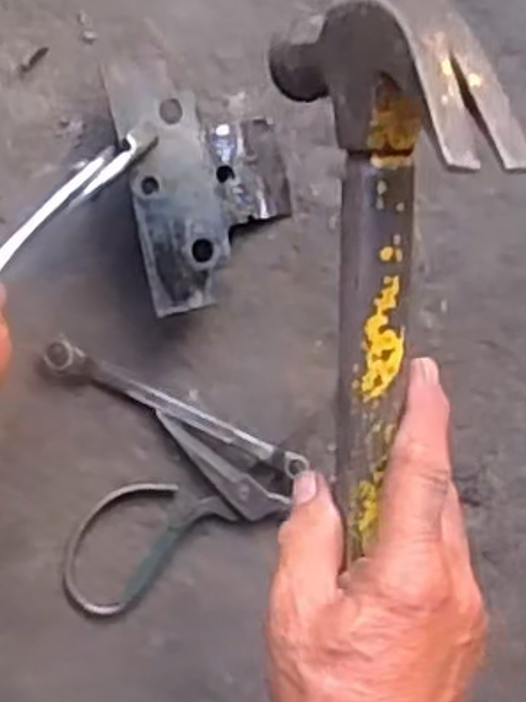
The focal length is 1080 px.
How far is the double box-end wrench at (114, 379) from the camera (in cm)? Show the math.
Edges: (43, 349), (299, 474)
Physical size across the view ~ 14.0 cm
Size in the image = sqrt((299 - 43)**2 + (474 - 349)**2) = 285 px
Depth = focal length * physical size / size in the image = 1080 * 14.0 / 285 = 53.1 cm
